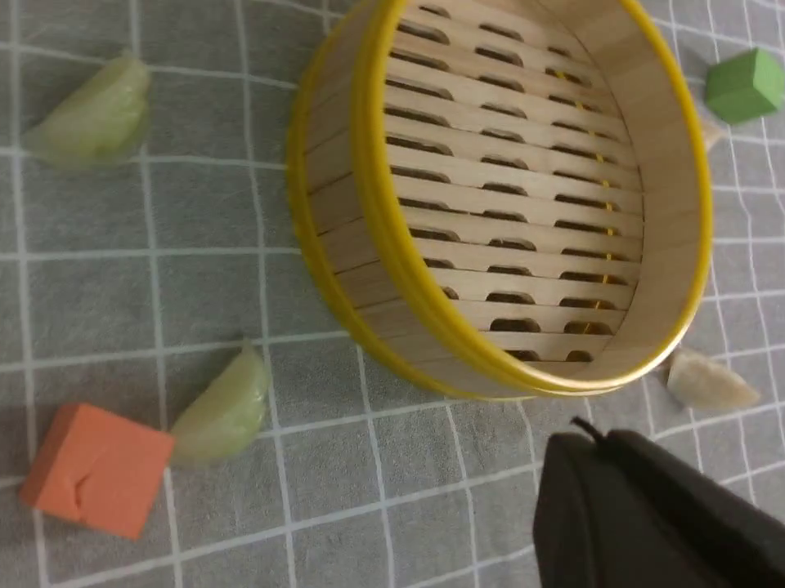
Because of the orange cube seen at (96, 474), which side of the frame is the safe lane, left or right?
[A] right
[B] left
A
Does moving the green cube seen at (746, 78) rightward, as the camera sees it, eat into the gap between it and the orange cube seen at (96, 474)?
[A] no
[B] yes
A
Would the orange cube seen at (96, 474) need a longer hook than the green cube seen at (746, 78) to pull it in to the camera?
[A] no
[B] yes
A
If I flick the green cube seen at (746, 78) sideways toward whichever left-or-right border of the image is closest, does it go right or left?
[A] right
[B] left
A
